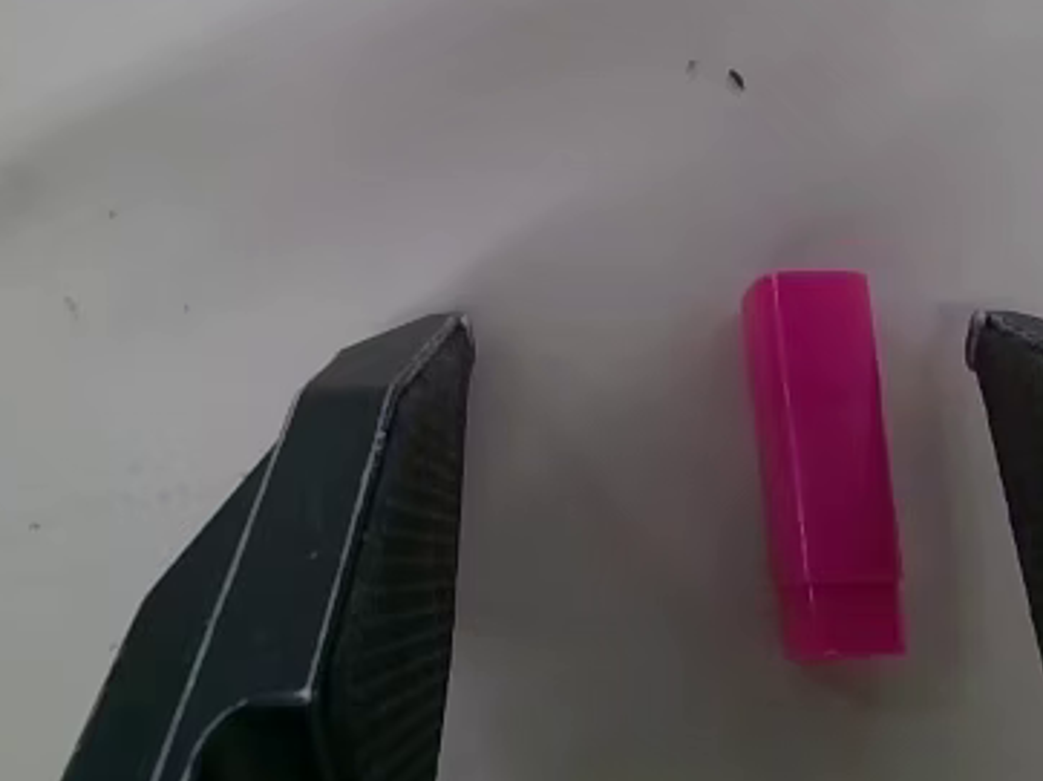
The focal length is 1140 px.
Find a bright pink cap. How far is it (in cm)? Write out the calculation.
Pixel: (831, 508)
Endpoints: (802, 272), (847, 655)
Size in pixels = √((847 - 802)² + (655 - 272)²) = 386 px
Actual size ≈ 3.4 cm
Distance from the camera = focal length · actual size / size in pixels = 1140 · 3.4 / 386 = 10.0 cm
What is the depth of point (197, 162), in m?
0.11
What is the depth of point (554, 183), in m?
0.12
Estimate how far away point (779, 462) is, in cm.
10.0
